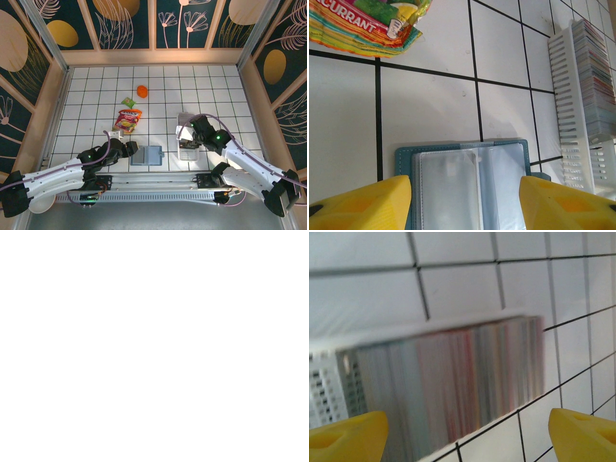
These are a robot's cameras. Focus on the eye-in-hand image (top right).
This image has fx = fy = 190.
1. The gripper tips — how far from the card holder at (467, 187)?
Around 7.4 centimetres, I'd say.
